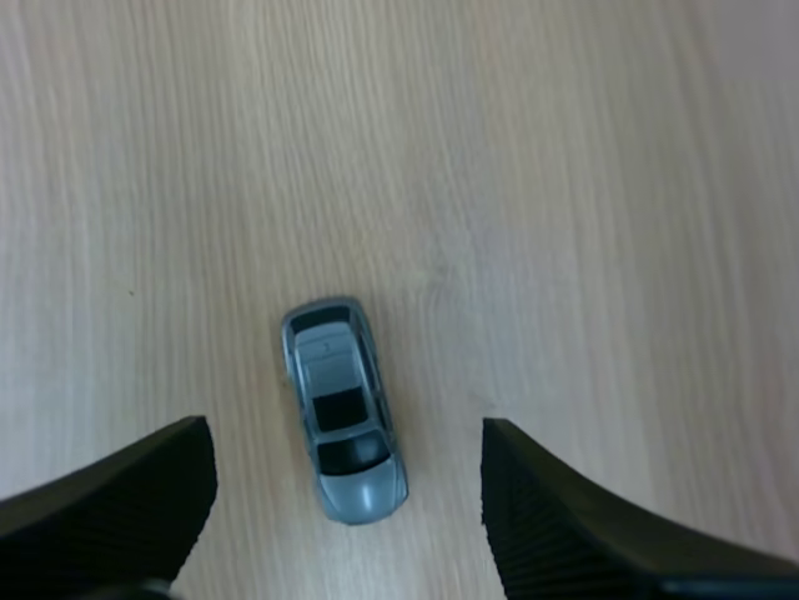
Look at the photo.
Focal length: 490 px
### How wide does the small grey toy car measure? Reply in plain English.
roughly 2.4cm

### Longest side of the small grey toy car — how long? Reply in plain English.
My estimate is 6.6cm.

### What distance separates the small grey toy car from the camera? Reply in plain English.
I'd estimate 13.4cm.

